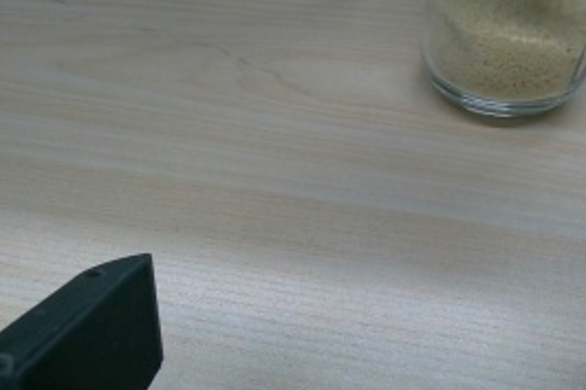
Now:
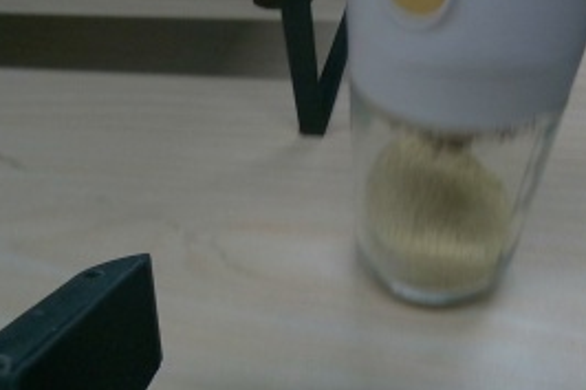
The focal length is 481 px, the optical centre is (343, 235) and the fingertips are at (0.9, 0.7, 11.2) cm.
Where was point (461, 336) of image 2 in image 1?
[530, 149]
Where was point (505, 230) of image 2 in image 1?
[585, 33]
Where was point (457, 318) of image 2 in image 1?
[525, 133]
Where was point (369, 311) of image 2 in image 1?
[434, 124]
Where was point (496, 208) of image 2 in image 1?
[574, 17]
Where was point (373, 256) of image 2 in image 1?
[440, 68]
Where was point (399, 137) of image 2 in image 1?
out of view
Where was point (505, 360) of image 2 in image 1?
[576, 169]
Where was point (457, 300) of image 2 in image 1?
[526, 115]
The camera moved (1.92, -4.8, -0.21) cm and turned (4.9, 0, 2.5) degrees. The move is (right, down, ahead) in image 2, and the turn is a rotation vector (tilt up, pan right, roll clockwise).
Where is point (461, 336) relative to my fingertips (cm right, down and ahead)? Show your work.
Same point in image 1: (530, 149)
Lens distortion: small
With the camera's turn undone = (530, 149) rotated by (-4.9, 0, -2.5) degrees = (525, 183)
Parallax in y = 183 - 336 = -153 px
Pixels from centre = 183 - 235 = -52 px
Depth = (focal length · move down - pixels from centre · move ahead) / parallax = (481 · (-4.8) - (-52) · (-0.21)) / (-153) = (-2308.8 - 10.92) / (-153) = -2319.72 / (-153) = 15.2 cm
Right of the camera = (x - centre x) · depth / focal length = (461 - 343) · 15.2 / 481 = 3.7 cm
Down from the camera = (y - centre y) · depth / focal length = (336 - 235) · 15.2 / 481 = 3.2 cm
Offset = (right, down, depth) - fingertips = (3.7, 3.2, 15.2) - (0.9, 0.7, 11.2) = (2.8, 2.5, 4.0) cm
Is that point where the fingertips would close? no
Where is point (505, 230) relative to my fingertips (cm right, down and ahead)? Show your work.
Same point in image 1: (585, 33)
Lens distortion: small
With the camera's turn undone = (585, 33) rotated by (-4.9, 0, -2.5) degrees = (569, 70)
Parallax in y = 70 - 230 = -160 px
Pixels from centre = 70 - 235 = -165 px
Depth = (focal length · move down - pixels from centre · move ahead) / parallax = (481 · (-4.8) - (-165) · (-0.21)) / (-160) = (-2308.8 - 34.65) / (-160) = -2343.45 / (-160) = 14.6 cm
Right of the camera = (x - centre x) · depth / focal length = (505 - 343) · 14.6 / 481 = 4.9 cm
Down from the camera = (y - centre y) · depth / focal length = (230 - 235) · 14.6 / 481 = -0.2 cm
Offset = (right, down, depth) - fingertips = (4.9, -0.2, 14.6) - (0.9, 0.7, 11.2) = (4.0, -0.9, 3.4) cm
Is that point where the fingertips would close? no
